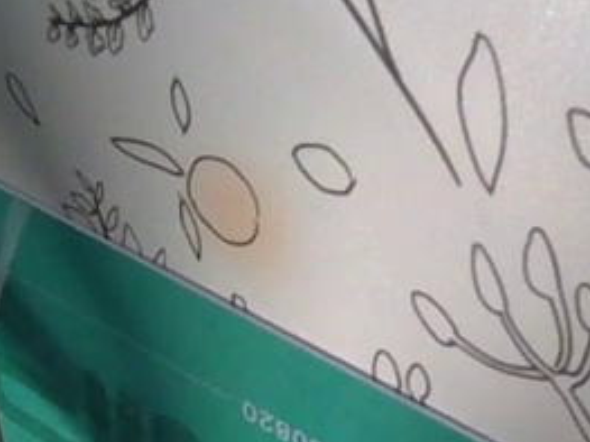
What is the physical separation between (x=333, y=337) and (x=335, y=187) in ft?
0.053

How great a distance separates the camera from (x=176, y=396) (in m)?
0.112

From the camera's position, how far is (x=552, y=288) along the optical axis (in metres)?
0.072

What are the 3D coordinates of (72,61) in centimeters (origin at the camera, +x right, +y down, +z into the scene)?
(-2.1, -1.5, 9.9)

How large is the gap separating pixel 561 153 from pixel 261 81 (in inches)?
1.09

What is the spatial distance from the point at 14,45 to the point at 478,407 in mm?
59

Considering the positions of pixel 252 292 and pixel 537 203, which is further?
pixel 252 292

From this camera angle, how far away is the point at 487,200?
7.3 centimetres

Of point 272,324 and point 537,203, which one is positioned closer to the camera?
point 537,203

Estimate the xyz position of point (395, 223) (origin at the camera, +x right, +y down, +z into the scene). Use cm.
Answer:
(0.9, 0.0, 8.0)

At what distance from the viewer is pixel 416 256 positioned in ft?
0.263

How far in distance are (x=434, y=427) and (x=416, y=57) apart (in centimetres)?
3.4

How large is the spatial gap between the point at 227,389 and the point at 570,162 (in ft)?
0.170

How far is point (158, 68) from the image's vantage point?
0.091 m

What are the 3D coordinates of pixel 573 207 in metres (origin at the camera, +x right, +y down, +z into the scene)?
(0.020, -0.001, 0.068)

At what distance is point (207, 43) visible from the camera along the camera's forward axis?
86 millimetres

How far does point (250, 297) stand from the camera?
0.097 meters

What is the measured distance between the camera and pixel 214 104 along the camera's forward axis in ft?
0.290

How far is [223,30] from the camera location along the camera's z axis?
0.084m

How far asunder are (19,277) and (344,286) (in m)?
0.053
